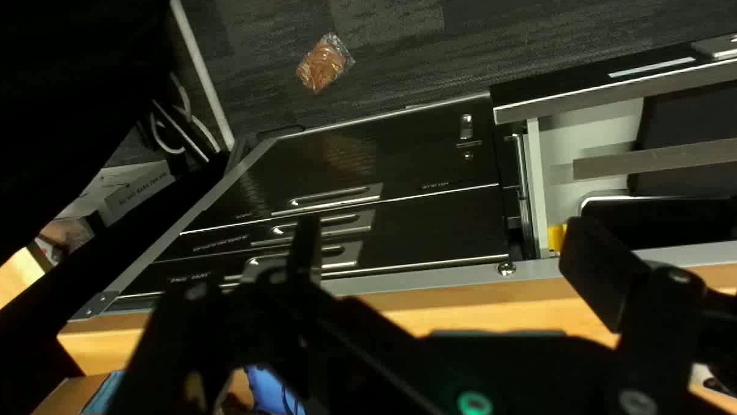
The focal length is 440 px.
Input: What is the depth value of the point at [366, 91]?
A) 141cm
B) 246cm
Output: A)
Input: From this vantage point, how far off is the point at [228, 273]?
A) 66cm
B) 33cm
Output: A)
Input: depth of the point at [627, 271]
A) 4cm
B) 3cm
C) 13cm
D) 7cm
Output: C)
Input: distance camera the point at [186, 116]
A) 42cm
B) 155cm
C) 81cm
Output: B)
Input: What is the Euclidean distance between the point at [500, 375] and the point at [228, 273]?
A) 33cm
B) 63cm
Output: B)
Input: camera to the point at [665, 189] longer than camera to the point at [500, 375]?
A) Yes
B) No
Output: A)
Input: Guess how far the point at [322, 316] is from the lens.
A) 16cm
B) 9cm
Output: B)
